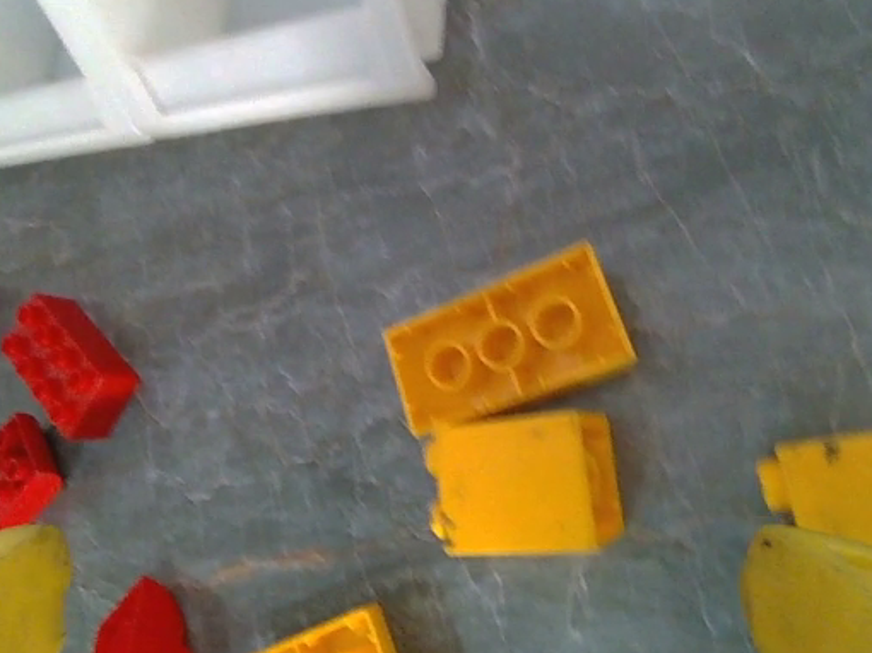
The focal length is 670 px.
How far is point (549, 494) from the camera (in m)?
0.16
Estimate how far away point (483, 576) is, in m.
0.19
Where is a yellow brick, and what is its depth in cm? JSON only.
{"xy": [525, 482], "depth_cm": 16.0}
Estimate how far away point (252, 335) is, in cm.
25.0
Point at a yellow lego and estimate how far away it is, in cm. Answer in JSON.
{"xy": [537, 334], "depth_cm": 17.4}
